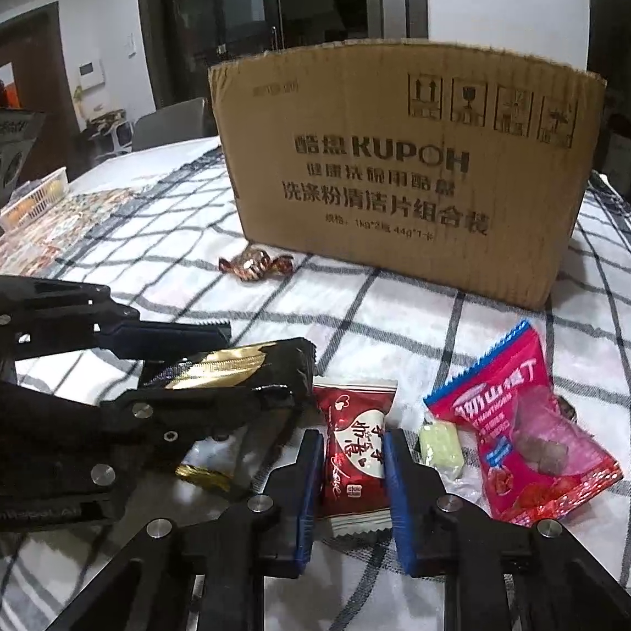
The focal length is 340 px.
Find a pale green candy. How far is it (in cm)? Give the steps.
Pixel: (439, 442)
Opposite edges: (419, 451), (462, 447)
Apparent span = √((462 - 419)² + (451 - 447)²) = 43 px
True span ≈ 1.8 cm
Depth = focal length × true span / apparent span = 340 × 1.8 / 43 = 14.2 cm
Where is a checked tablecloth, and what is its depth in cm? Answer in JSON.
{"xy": [458, 321], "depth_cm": 19.4}
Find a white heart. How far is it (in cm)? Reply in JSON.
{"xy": [356, 448], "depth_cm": 11.4}
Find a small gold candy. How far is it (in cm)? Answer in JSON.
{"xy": [205, 475], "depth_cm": 12.4}
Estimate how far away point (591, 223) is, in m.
0.29
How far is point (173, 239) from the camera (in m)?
0.29
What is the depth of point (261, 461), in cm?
14.2
